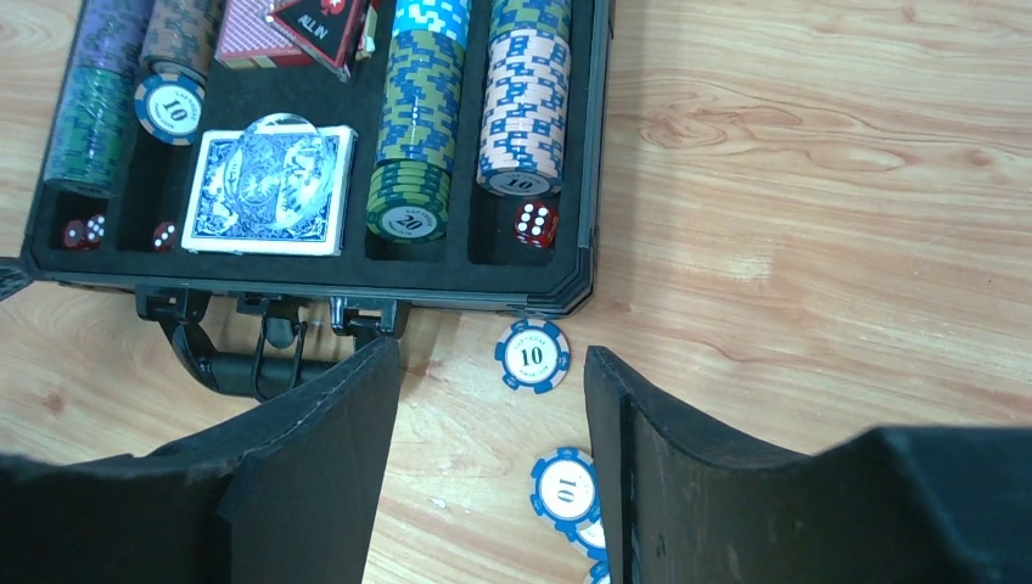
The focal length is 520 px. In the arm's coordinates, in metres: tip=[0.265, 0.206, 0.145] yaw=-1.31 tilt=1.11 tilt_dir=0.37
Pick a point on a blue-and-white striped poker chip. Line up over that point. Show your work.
Blue-and-white striped poker chip: at (564, 493)
Where the gripper would land: (555, 375)
Gap right in the image ≈ 0.002 m
Gap up in the image ≈ -0.058 m
Image right, in the arm's axes = (cos(yaw), sin(yaw)) = (cos(-1.31), sin(-1.31)) = (0.258, -0.966)
Image up, in the arm's axes = (-sin(yaw), cos(yaw)) = (0.966, 0.258)
Move = gap right × image right + gap up × image up = 0.002 × (0.258, -0.966) + (-0.058) × (0.966, 0.258) = (-0.056, -0.017) m
Goal = tip + move = (0.265, 0.206) + (-0.056, -0.017) = (0.209, 0.189) m
Length of the move = √((-0.056)² + (-0.017)²) = 0.059 m
Lined up before the move (within 0.02 m)? 0.059 ≥ 0.02, so no
